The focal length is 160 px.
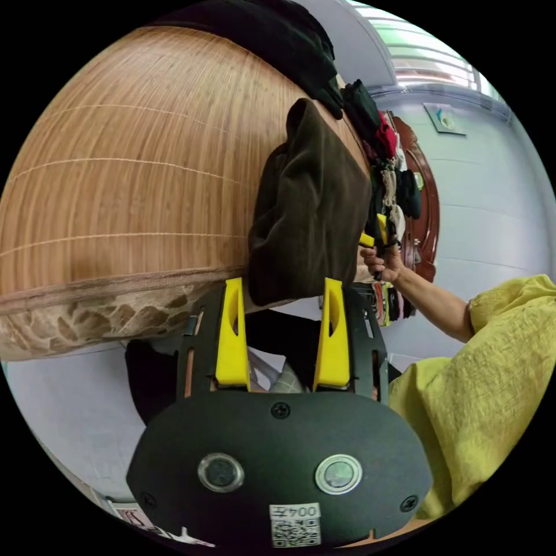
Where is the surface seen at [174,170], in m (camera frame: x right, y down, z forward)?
(-0.104, -0.112, 0.118)

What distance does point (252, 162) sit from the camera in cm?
19.2

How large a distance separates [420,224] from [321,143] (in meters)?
1.813

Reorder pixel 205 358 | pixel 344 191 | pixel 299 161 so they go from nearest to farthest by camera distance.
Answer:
pixel 205 358 < pixel 299 161 < pixel 344 191

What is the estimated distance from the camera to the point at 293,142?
0.564 ft

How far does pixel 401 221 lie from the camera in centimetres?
92.3

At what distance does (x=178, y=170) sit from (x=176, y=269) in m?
0.101

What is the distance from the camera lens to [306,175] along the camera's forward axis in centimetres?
17.0

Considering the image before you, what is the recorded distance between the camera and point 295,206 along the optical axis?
16.1 cm

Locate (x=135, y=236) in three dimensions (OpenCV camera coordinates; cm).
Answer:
(-12.3, -4.1, 10.3)

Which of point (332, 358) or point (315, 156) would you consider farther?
point (315, 156)

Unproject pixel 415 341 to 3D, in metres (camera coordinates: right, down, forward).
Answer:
(1.584, 0.677, 1.439)

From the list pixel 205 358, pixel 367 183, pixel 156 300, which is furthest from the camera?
pixel 367 183

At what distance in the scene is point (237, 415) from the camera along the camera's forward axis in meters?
0.044

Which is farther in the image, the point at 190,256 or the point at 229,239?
the point at 229,239

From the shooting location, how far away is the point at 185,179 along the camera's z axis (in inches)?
5.09

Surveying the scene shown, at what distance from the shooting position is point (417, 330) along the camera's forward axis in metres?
1.427

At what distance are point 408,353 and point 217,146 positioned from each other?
7.599ft

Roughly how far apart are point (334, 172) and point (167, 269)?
26.7 cm

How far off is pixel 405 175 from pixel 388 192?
0.233m

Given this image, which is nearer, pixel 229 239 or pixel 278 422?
pixel 278 422

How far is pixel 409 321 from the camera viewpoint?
1488 millimetres

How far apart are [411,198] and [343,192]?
1163 millimetres
